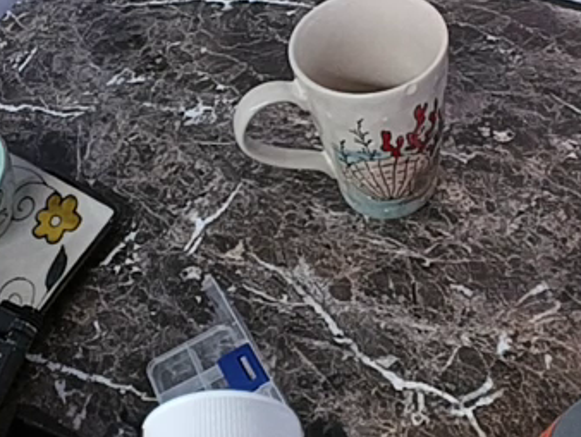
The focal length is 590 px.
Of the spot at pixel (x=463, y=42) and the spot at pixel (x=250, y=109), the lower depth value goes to the spot at pixel (x=250, y=109).
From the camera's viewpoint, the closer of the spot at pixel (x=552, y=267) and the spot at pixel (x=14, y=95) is the spot at pixel (x=552, y=267).
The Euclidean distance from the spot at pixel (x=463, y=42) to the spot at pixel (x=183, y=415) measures 0.48 m.
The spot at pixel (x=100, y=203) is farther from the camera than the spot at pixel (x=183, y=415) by 0.38 m.
